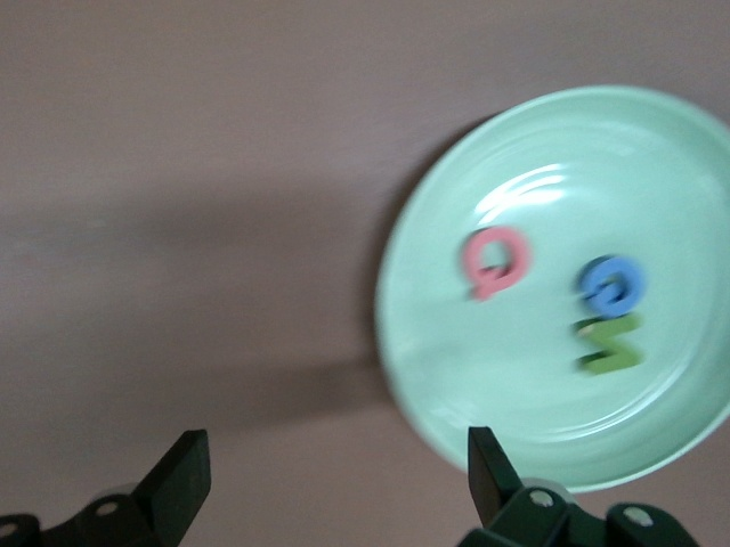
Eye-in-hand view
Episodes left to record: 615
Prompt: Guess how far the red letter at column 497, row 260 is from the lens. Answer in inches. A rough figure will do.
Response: 9 in

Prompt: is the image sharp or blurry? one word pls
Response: Blurry

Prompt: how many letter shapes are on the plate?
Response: Three letters

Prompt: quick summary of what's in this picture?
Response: A pale green plate holding pink, blue and green letter shapes sits on a brownish surface, with black gripper fingers at the bottom edge.

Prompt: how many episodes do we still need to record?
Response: There are 615 episodes left to record.

